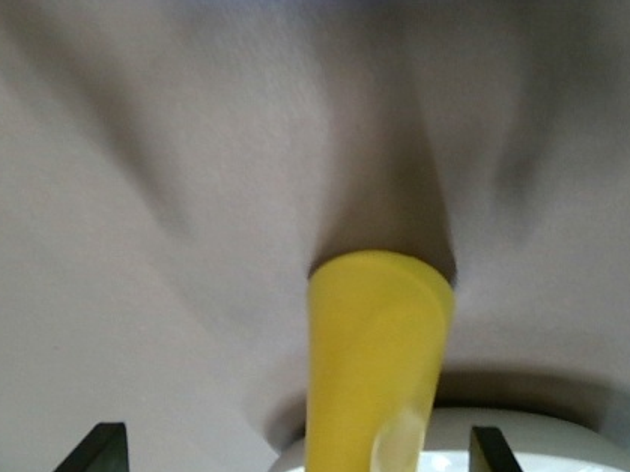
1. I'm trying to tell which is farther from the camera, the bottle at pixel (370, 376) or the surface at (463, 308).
the surface at (463, 308)
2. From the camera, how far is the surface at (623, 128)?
123 mm
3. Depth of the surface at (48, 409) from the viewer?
286 mm
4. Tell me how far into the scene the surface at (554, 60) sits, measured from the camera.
111 mm
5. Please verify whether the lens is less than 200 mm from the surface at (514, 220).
yes
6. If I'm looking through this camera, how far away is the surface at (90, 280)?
188 mm
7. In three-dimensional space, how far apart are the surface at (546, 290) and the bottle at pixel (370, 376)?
65 mm
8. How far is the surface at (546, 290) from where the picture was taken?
177 mm
